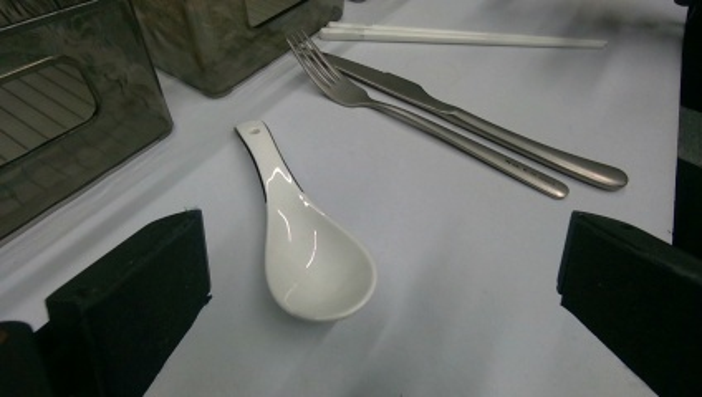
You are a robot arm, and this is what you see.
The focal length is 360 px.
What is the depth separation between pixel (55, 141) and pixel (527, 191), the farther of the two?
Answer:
approximately 2.0in
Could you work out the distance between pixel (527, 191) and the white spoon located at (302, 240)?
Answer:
approximately 5.2in
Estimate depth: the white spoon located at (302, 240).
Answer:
approximately 6.6in
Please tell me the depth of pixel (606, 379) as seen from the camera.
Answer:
approximately 5.7in
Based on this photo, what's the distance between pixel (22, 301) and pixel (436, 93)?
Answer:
approximately 9.9in
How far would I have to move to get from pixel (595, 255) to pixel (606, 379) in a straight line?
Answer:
approximately 4.4in
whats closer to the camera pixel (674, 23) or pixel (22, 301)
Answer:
pixel (22, 301)
